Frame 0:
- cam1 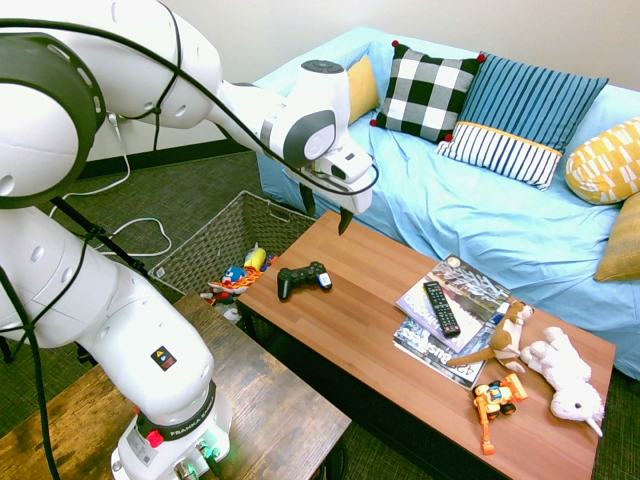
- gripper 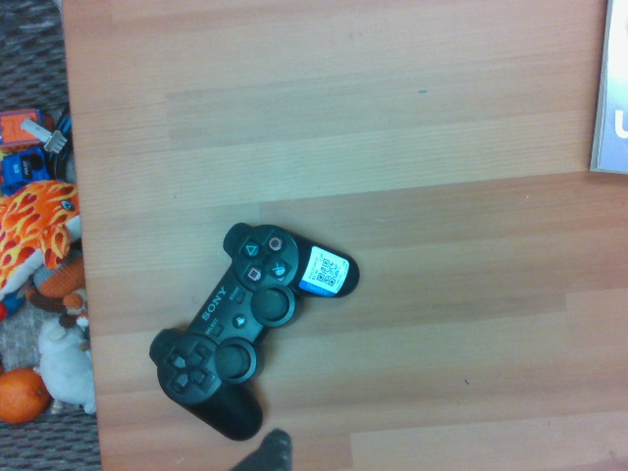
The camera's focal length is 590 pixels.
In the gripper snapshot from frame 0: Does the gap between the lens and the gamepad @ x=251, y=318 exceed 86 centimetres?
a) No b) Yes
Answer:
a
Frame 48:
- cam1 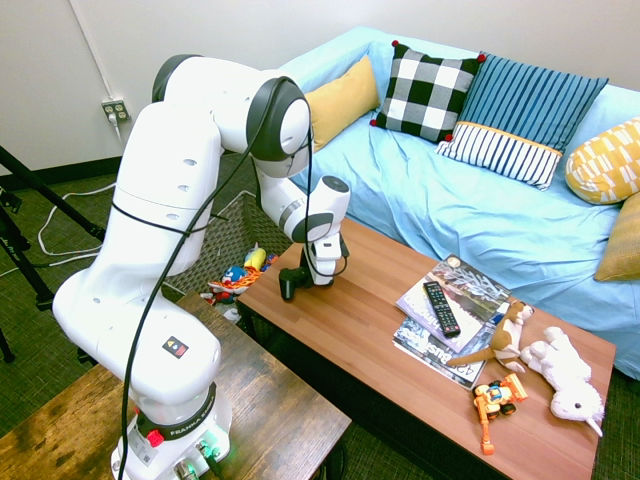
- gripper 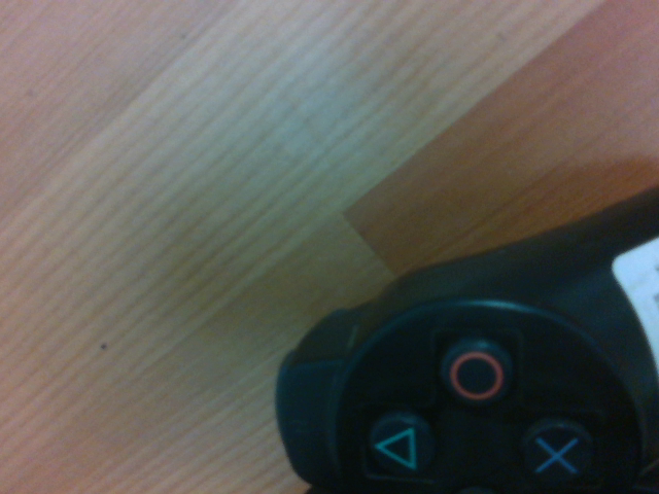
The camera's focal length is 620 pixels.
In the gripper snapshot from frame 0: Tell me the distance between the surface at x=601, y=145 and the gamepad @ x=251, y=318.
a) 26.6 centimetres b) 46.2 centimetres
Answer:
a
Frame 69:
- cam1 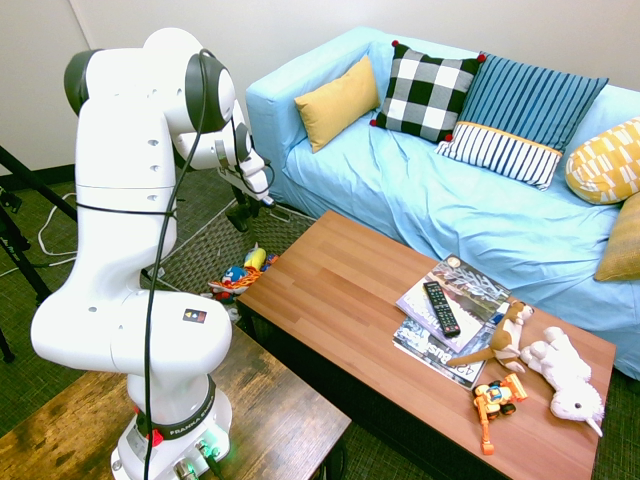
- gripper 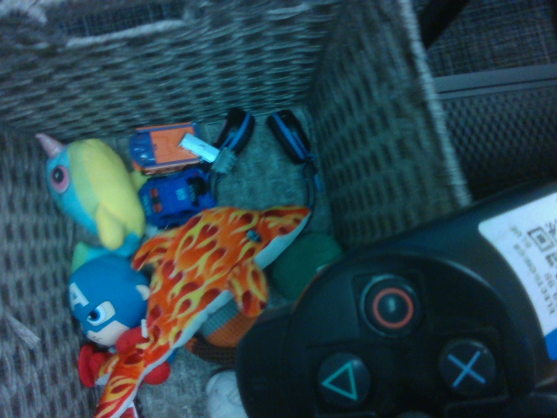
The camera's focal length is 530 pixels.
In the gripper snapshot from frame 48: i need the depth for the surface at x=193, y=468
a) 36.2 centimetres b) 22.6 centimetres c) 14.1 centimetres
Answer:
c
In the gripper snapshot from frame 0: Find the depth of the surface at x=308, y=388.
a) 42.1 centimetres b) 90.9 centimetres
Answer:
a
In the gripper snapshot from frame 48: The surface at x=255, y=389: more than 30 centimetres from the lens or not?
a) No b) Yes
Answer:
a
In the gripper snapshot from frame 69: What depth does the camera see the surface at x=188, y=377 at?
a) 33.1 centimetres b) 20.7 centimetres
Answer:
a
